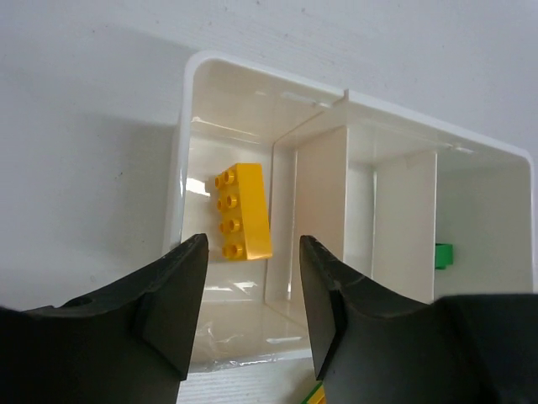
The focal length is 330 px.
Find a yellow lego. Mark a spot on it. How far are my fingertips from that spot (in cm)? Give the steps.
Where the fingertips would meet: at (257, 242), depth ~ 14.9 cm
Yellow lego: at (241, 206), depth ~ 21.2 cm
Ahead = object depth - fingertip depth = 21.2 - 14.9 = 6.3 cm
Right of the fingertips ~ -1.3 cm
Down from the fingertips ~ -1.6 cm
Distance = sqrt(ahead**2 + right**2 + down**2) = sqrt(6.3**2 + (-1.3)**2 + (-1.6)**2) = 6.6 cm
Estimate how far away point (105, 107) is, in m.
0.21
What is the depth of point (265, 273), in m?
0.25
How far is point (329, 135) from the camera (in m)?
0.23
